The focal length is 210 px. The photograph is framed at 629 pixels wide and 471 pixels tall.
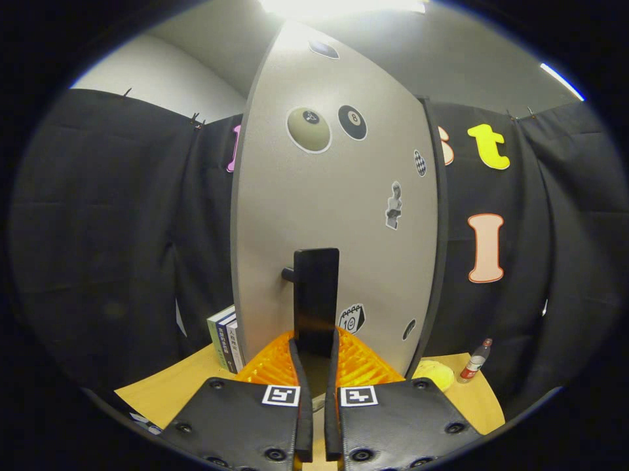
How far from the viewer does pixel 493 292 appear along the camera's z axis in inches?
23.68

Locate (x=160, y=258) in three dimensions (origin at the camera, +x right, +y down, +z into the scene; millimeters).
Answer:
(-713, 113, 805)

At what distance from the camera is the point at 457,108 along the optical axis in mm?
656

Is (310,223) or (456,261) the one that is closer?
(310,223)

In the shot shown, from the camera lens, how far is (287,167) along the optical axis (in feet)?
0.49

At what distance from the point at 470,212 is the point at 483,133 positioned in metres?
0.46

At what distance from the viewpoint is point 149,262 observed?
0.75 metres

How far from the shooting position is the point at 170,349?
2.384ft

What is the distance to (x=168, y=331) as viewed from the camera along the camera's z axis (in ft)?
2.47

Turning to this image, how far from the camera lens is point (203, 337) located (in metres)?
0.86

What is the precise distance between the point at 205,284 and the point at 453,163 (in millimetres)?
1206

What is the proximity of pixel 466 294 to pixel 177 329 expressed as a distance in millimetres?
1329

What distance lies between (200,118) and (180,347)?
153.5 cm

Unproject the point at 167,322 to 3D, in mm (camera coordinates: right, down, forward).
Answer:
(-712, 463, 767)

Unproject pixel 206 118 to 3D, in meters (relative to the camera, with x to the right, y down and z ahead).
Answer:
(-0.710, -0.877, 1.064)

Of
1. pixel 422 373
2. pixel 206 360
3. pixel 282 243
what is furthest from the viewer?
pixel 206 360

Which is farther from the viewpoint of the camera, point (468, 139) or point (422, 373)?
point (468, 139)

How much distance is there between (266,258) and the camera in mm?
139

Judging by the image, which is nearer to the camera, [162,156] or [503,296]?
[503,296]

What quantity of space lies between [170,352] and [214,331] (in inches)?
20.41

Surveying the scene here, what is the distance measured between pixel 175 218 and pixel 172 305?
48.3cm

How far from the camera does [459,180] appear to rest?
675mm

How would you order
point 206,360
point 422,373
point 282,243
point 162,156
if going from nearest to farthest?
point 282,243
point 422,373
point 206,360
point 162,156
